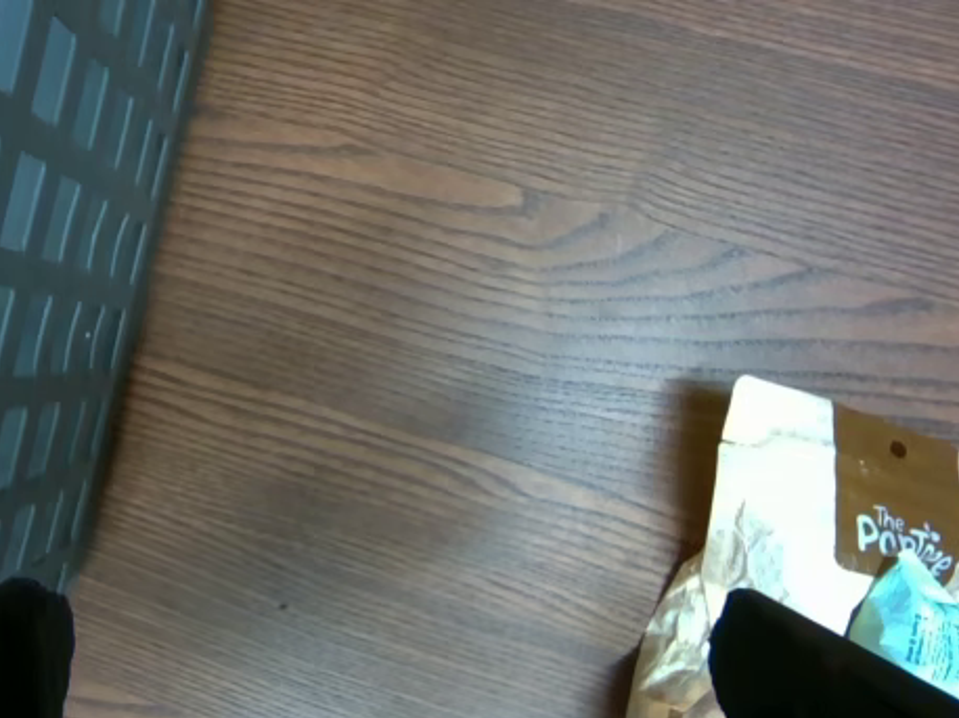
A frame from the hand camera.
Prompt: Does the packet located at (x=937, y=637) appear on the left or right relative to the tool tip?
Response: right

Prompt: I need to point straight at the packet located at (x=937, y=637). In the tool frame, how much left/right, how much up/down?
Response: right by 19.5 centimetres, then down by 11.3 centimetres

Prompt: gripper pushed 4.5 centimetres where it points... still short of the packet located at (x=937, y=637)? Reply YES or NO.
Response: YES

